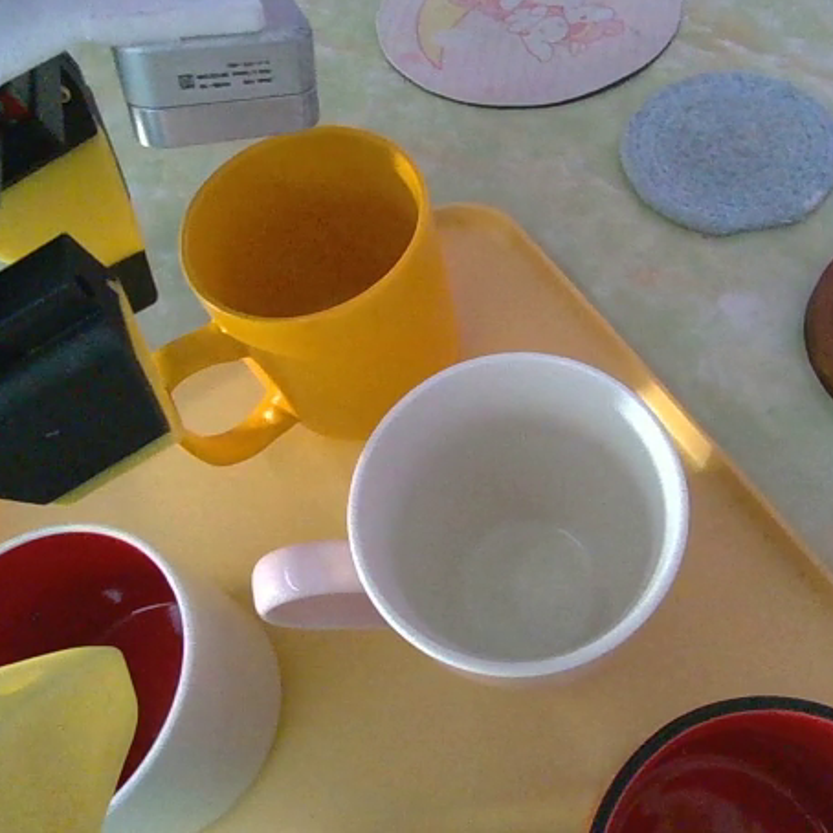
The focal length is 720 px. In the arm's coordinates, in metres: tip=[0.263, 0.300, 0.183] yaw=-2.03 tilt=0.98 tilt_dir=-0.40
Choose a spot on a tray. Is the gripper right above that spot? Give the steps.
Tray: at (744, 577)
Spot straight below the gripper: (532, 762)
Error right in the image ≈ 0.079 m
Error up in the image ≈ 0.057 m
Image right, in the arm's axes = (cos(yaw), sin(yaw)) = (cos(-2.03), sin(-2.03)) = (-0.443, -0.896)
Image up, in the arm's axes = (-sin(yaw), cos(yaw)) = (0.896, -0.443)
Move = error right × image right + error up × image up = 0.079 × (-0.443, -0.896) + 0.057 × (0.896, -0.443) = (0.016, -0.096) m
Goal = tip + move = (0.263, 0.300) + (0.016, -0.096) = (0.279, 0.204) m
Distance to move = √(0.016² + (-0.096)²) = 0.097 m
Lined up (within 0.02 m)? 0.097 ≥ 0.02, so no
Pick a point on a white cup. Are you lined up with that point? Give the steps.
White cup: at (514, 512)
Spot straight below the gripper: (532, 762)
Error right in the image ≈ -0.001 m
Error up in the image ≈ 0.080 m
Image right, in the arm's axes = (cos(yaw), sin(yaw)) = (cos(-2.03), sin(-2.03)) = (-0.443, -0.896)
Image up, in the arm's axes = (-sin(yaw), cos(yaw)) = (0.896, -0.443)
Move = error right × image right + error up × image up = -0.001 × (-0.443, -0.896) + 0.080 × (0.896, -0.443) = (0.072, -0.035) m
Goal = tip + move = (0.263, 0.300) + (0.072, -0.035) = (0.335, 0.265) m
Distance to move = √(0.072² + (-0.035)²) = 0.080 m
Lined up (within 0.02 m)? 0.080 ≥ 0.02, so no
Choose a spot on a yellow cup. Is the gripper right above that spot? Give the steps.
Yellow cup: at (303, 265)
Spot straight below the gripper: (532, 762)
Error right in the image ≈ -0.081 m
Error up in the image ≈ 0.179 m
Image right, in the arm's axes = (cos(yaw), sin(yaw)) = (cos(-2.03), sin(-2.03)) = (-0.443, -0.896)
Image up, in the arm's axes = (-sin(yaw), cos(yaw)) = (0.896, -0.443)
Move = error right × image right + error up × image up = -0.081 × (-0.443, -0.896) + 0.179 × (0.896, -0.443) = (0.196, -0.007) m
Goal = tip + move = (0.263, 0.300) + (0.196, -0.007) = (0.459, 0.293) m
Distance to move = √(0.196² + (-0.007)²) = 0.196 m
Lined up (within 0.02 m)? 0.196 ≥ 0.02, so no
